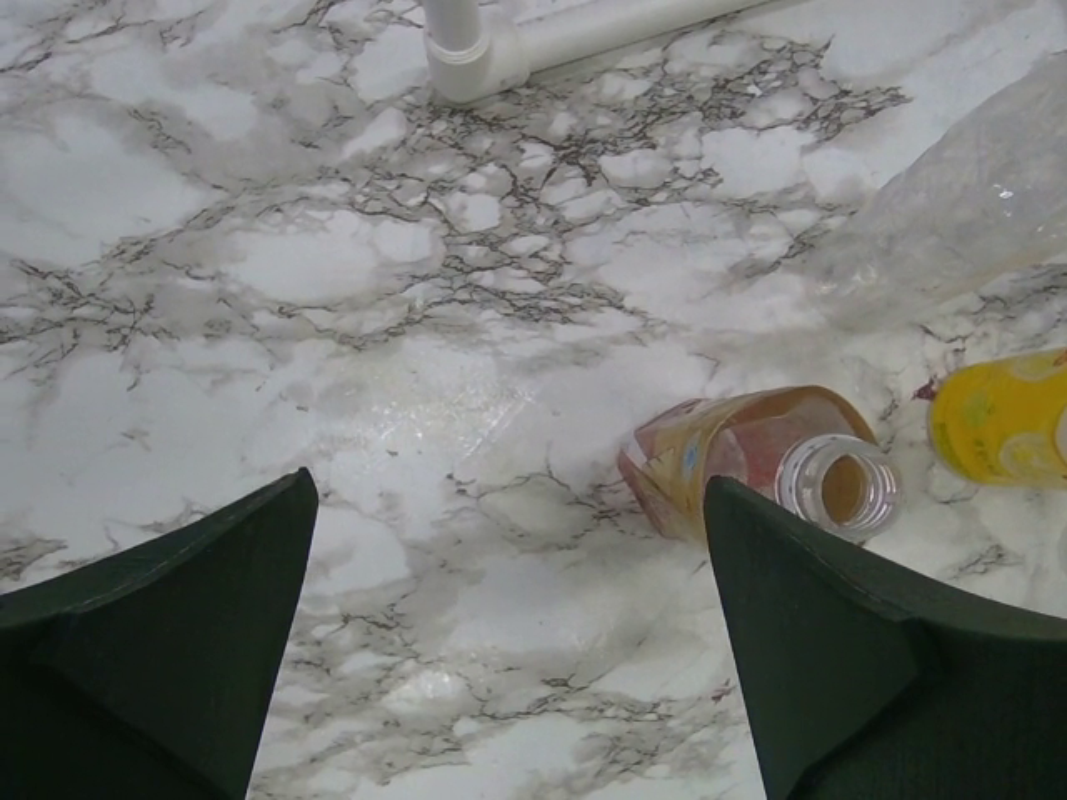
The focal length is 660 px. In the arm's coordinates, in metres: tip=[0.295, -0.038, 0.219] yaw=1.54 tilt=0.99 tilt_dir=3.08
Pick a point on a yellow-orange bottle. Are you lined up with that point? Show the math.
Yellow-orange bottle: pixel (997, 420)
Spot straight below the gripper: (513, 487)
Gap right in the picture ≈ 0.230 m
Gap up in the picture ≈ 0.030 m
Picture right, in the arm's axes = (cos(yaw), sin(yaw)) = (cos(1.54), sin(1.54)) = (0.031, 1.000)
Picture up, in the arm's axes = (-sin(yaw), cos(yaw)) = (-1.000, 0.031)
Move = gap right × picture right + gap up × picture up = 0.230 × (0.031, 1.000) + 0.030 × (-1.000, 0.031) = (-0.023, 0.231) m
Goal = tip + move = (0.295, -0.038) + (-0.023, 0.231) = (0.272, 0.193) m
Distance to move = √((-0.023)² + 0.231²) = 0.232 m
Lined up (within 0.02 m)? 0.232 ≥ 0.02, so no
